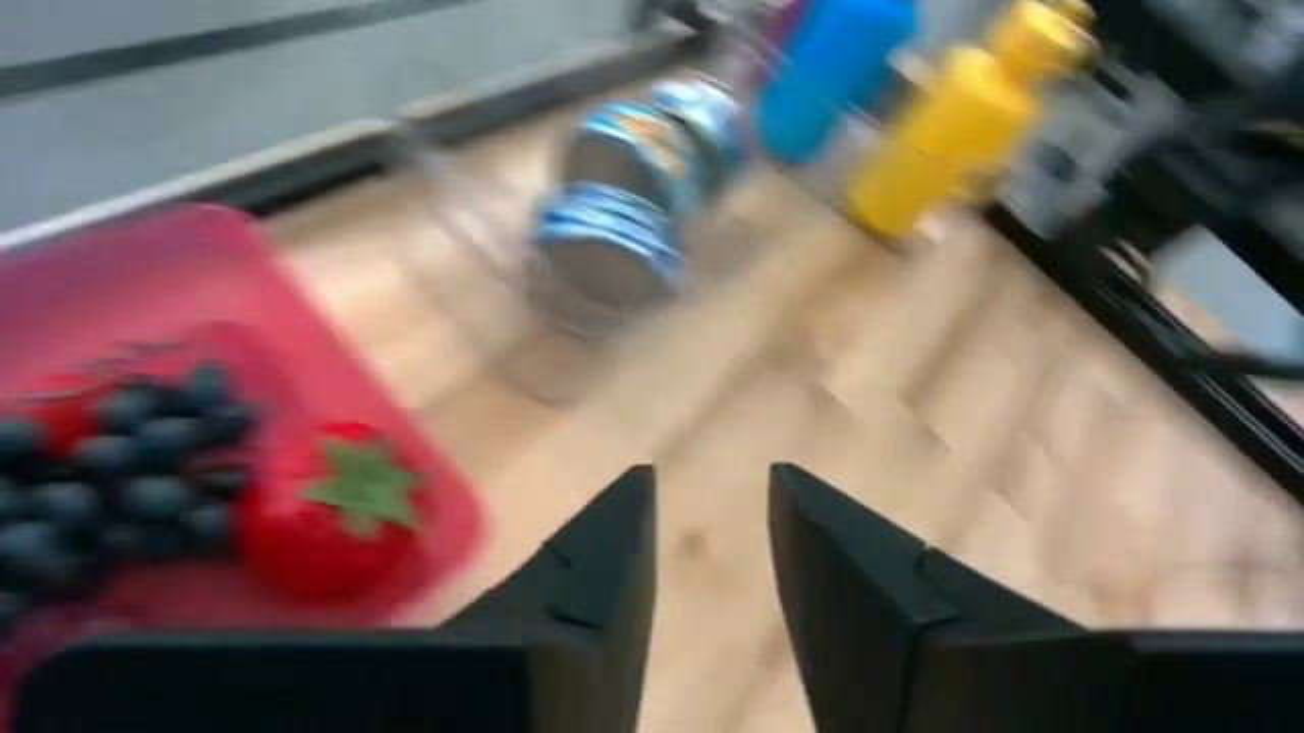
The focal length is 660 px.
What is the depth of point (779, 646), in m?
0.336
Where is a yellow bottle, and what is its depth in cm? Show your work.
Pixel: (952, 135)
Opposite edges: (935, 81), (1013, 146)
Apparent size = √((1013 - 935)² + (146 - 81)²) = 102 px
True size ≈ 7.2 cm
Depth = focal length · true size / apparent size = 660 · 7.2 / 102 = 46.6 cm
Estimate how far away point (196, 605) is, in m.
0.246
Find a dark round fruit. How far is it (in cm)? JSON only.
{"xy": [155, 495], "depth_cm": 22.8}
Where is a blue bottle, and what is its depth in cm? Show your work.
Pixel: (830, 78)
Opposite edges: (787, 47), (874, 97)
Apparent size = √((874 - 787)² + (97 - 47)²) = 100 px
True size ≈ 7.6 cm
Depth = focal length · true size / apparent size = 660 · 7.6 / 100 = 50.2 cm
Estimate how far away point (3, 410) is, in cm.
25.6
